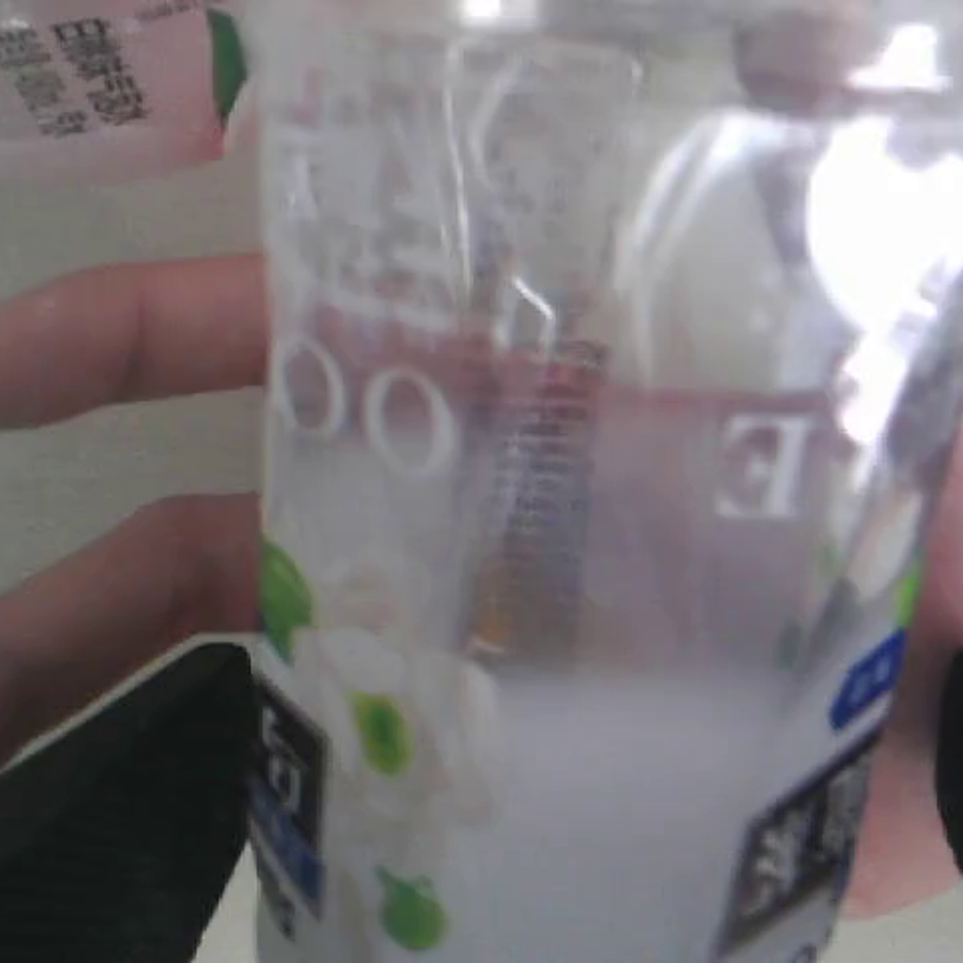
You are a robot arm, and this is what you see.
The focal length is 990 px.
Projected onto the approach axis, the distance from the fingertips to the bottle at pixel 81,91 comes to 2.0 cm.
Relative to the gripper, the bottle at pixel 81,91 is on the left.
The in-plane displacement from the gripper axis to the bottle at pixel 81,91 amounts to 5.8 cm left and 7.0 cm up.
